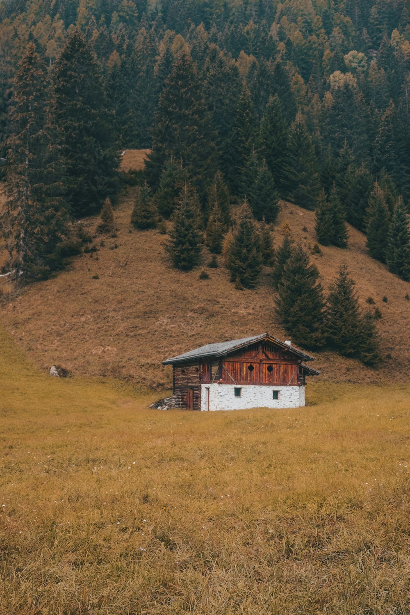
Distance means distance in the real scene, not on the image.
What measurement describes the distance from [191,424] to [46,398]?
657 inches

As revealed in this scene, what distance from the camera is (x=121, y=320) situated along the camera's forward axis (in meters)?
62.7

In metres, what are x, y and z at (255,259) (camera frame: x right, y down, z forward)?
(6.26, -5.96, 72.00)

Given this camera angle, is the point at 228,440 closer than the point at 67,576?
No

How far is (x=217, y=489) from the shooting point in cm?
1720

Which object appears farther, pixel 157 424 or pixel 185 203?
pixel 185 203

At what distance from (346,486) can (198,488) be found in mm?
4323

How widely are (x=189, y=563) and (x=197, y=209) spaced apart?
67311 mm

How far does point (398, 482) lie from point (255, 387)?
28.0 metres

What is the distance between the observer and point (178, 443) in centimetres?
2492

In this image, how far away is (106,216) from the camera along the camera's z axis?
7950 centimetres

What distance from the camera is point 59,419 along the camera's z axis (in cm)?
3656

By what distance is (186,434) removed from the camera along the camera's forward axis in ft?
91.9

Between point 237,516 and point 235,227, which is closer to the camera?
point 237,516

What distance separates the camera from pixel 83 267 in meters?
72.2

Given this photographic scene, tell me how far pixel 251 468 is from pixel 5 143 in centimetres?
6658

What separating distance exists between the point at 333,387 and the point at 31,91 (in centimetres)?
5182

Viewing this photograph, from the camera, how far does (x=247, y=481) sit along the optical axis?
17.8 meters

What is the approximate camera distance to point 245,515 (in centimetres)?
1491

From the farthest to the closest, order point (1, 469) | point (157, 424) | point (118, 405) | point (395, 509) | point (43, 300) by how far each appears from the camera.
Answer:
point (43, 300)
point (118, 405)
point (157, 424)
point (1, 469)
point (395, 509)

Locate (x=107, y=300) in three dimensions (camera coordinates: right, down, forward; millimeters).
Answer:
(-11054, -811, 65812)

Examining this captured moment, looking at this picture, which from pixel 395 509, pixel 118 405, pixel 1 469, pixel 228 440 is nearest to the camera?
pixel 395 509

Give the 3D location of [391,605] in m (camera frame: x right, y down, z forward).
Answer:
(3.49, 5.57, 10.88)
